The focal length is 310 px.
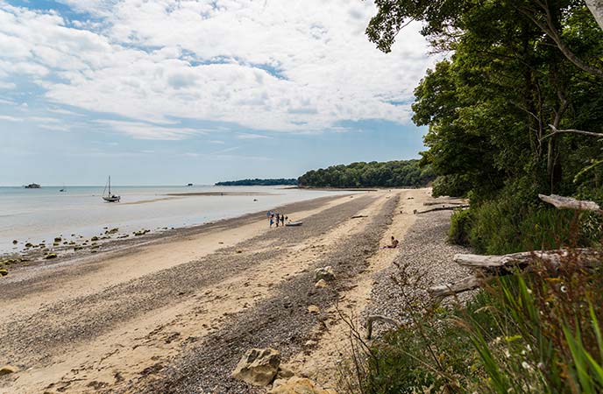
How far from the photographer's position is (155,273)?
47.3 feet

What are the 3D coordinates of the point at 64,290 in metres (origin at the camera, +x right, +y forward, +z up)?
(-10.00, 13.00, -3.94)

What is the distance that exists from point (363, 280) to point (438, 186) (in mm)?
11264

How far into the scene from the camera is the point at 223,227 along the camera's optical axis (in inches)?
1235

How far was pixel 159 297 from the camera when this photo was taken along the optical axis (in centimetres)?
1102

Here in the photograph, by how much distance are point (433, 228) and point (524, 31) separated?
11922mm

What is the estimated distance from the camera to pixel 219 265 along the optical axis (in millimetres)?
15070

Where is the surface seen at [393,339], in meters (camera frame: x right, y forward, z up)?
(1.20, 4.04, -1.87)

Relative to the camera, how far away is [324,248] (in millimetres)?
16922

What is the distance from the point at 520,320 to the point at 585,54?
9.50 meters

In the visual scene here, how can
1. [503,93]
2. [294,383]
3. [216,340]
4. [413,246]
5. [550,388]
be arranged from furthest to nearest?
[413,246] → [503,93] → [216,340] → [294,383] → [550,388]

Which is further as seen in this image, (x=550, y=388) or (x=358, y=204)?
(x=358, y=204)

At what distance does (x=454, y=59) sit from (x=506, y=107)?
2353 millimetres

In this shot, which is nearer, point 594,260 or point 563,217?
point 594,260

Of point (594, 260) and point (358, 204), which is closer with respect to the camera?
point (594, 260)

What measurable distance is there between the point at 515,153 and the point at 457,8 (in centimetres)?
516

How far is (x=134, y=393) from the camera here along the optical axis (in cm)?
557

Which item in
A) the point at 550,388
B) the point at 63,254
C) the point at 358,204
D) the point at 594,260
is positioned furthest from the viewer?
the point at 358,204

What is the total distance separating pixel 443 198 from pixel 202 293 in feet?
159

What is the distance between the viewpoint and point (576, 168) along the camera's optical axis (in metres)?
8.84

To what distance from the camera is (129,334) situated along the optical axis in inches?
323

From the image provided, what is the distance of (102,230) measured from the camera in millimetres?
31734

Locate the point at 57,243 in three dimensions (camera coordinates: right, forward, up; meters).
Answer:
(-19.61, 24.75, -3.77)
